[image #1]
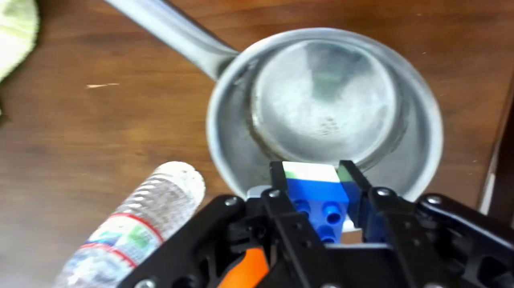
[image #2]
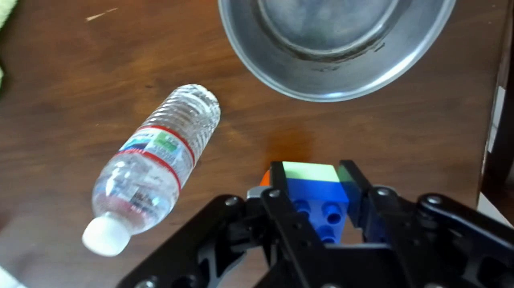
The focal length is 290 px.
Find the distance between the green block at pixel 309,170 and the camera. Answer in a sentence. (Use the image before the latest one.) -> From where the picture was taken, the green block at pixel 309,170 is about 6.5 inches away.
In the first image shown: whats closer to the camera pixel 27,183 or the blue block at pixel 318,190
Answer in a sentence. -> Of pixel 27,183 and the blue block at pixel 318,190, the one in front from the camera's view is the blue block at pixel 318,190.
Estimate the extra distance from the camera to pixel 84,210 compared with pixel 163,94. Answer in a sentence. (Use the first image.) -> Depth-wise, pixel 84,210 exceeds pixel 163,94 by 5.4 inches.
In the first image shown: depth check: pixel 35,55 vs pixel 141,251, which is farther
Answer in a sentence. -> Of pixel 35,55 and pixel 141,251, the one with the larger depth is pixel 35,55.
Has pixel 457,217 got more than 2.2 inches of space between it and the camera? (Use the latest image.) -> yes
